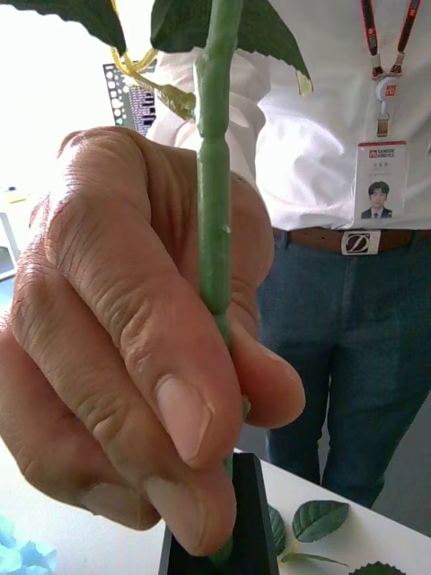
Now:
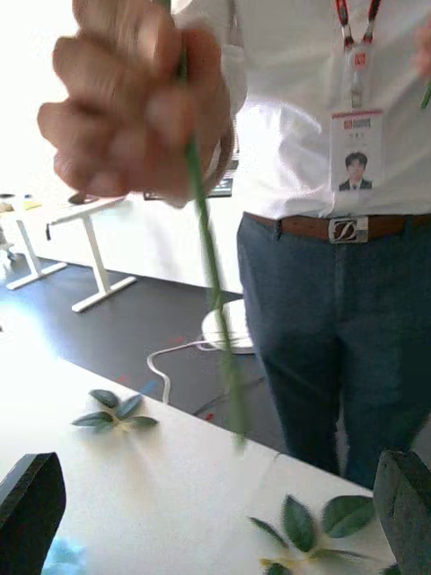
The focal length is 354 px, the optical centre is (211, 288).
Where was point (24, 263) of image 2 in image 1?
[7, 257]
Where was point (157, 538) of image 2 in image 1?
[129, 541]
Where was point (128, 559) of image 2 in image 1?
[99, 561]
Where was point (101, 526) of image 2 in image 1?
[73, 527]
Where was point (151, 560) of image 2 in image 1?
[122, 562]
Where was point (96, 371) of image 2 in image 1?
hidden
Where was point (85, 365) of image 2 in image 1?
hidden
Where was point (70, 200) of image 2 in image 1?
hidden
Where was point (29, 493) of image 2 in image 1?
on the gripper
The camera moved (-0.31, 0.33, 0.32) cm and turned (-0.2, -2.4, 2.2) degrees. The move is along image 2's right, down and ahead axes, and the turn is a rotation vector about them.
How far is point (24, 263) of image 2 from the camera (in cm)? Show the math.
In image 1: (7, 257)
Lens distortion: small
Corrected for the turn = (7, 257) rotated by (0.2, 2.4, -2.2) degrees = (25, 264)
Parallax in x = 25 - 24 = 1 px, too small to triangulate
Depth by eye: about 393.3 cm
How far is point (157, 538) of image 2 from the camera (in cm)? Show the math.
In image 1: (129, 541)
Lens distortion: small
Corrected for the turn = (129, 541) rotated by (0.2, 2.4, -2.2) degrees = (154, 540)
Parallax in x = 154 - 157 = -3 px, too small to triangulate
Depth by eye: about 37.1 cm
